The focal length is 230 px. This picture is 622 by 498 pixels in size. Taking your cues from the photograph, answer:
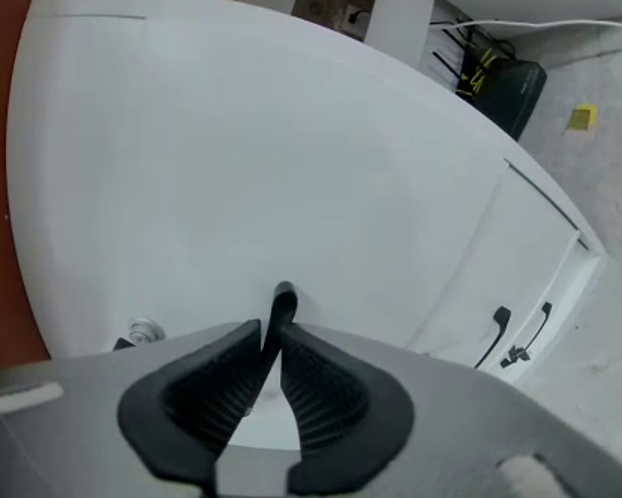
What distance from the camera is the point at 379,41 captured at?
498 mm

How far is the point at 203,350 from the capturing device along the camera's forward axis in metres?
0.079

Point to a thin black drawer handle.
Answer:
[281, 306]

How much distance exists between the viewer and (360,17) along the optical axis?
1.831ft

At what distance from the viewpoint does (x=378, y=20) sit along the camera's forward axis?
0.467 m

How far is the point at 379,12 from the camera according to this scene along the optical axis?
1.489ft

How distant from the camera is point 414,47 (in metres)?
0.522

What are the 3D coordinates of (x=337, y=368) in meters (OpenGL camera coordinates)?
(0.010, -0.041, -0.075)

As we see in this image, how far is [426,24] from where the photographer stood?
19.14 inches

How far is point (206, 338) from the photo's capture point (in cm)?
9.0

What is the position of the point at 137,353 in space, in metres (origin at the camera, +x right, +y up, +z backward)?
(-0.060, -0.040, -0.065)
